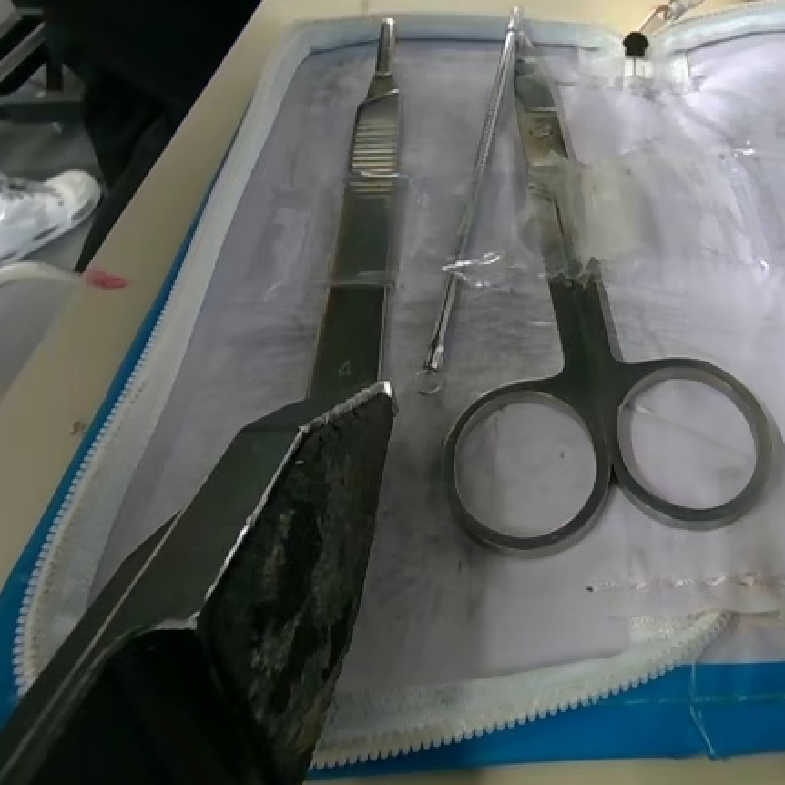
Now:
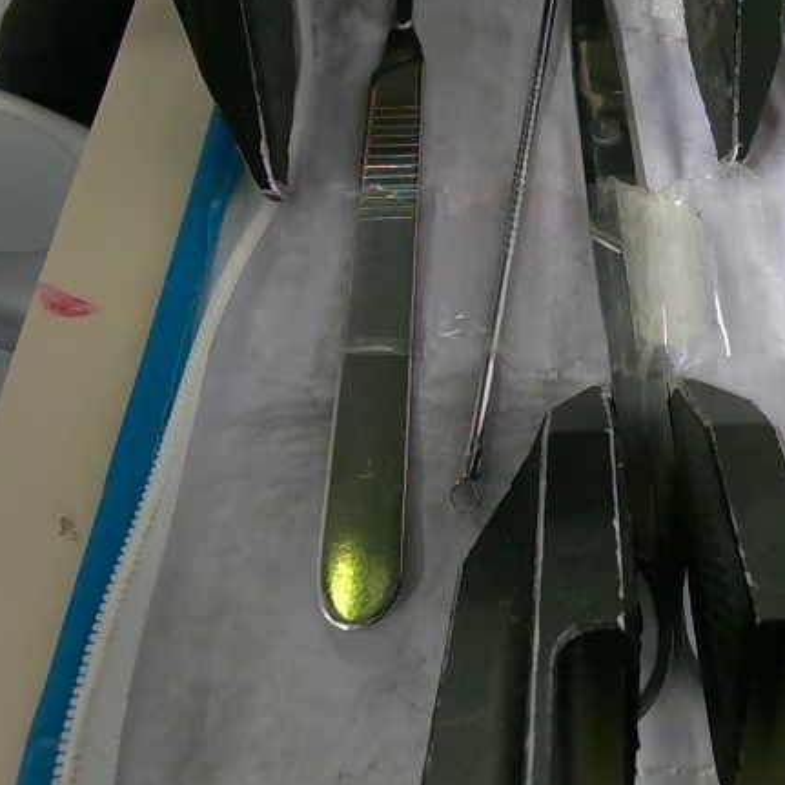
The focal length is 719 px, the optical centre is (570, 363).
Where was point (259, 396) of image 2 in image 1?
[251, 321]
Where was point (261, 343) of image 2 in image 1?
[256, 285]
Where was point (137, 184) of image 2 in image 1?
[162, 196]
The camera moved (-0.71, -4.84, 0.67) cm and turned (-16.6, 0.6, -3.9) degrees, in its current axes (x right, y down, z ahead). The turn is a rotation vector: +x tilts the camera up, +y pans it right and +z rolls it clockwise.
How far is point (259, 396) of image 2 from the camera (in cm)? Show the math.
In image 1: (251, 321)
Lens distortion: small
Corrected for the turn = (251, 321) rotated by (16.6, -0.6, 3.9) degrees = (231, 77)
Parallax in y = 77 - 396 = -319 px
Pixels from centre = 77 - 363 = -286 px
Depth = (focal length * move down - pixels from centre * move ahead) / parallax = (719 * (-4.84) - (-286) * 0.67) / (-319) = (-3479.96 - (-191.62)) / (-319) = -3288.34 / (-319) = 10.3 cm
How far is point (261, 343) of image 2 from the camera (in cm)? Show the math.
In image 1: (256, 285)
Lens distortion: small
Corrected for the turn = (256, 285) rotated by (16.6, -0.6, 3.9) degrees = (234, 36)
Parallax in y = 36 - 343 = -307 px
Pixels from centre = 36 - 363 = -327 px
Depth = (focal length * move down - pixels from centre * move ahead) / parallax = (719 * (-4.84) - (-327) * 0.67) / (-307) = (-3479.96 - (-219.09)) / (-307) = -3260.87 / (-307) = 10.6 cm
